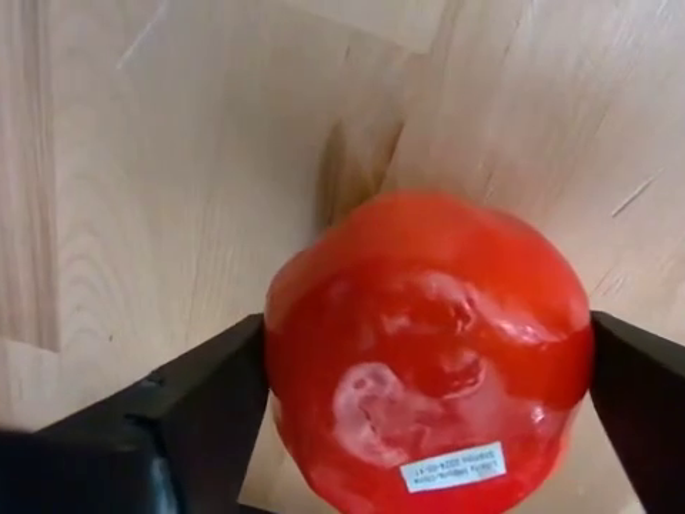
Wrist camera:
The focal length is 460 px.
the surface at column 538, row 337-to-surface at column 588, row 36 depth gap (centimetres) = 2.2
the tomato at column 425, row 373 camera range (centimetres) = 8.3
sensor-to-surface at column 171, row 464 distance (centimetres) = 6.4
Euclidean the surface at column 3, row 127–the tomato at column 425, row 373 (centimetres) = 13.9
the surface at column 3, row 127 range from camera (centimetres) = 14.1
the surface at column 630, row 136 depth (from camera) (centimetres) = 11.2
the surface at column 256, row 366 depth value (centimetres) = 9.2
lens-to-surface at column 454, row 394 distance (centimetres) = 8.3
